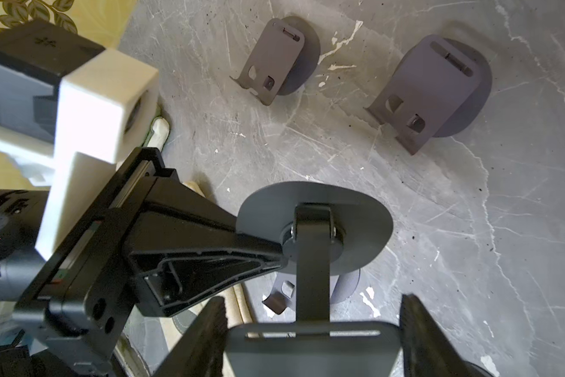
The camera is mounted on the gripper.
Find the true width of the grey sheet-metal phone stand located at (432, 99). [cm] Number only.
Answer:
9.5
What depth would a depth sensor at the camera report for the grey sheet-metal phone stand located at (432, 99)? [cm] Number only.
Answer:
24.3
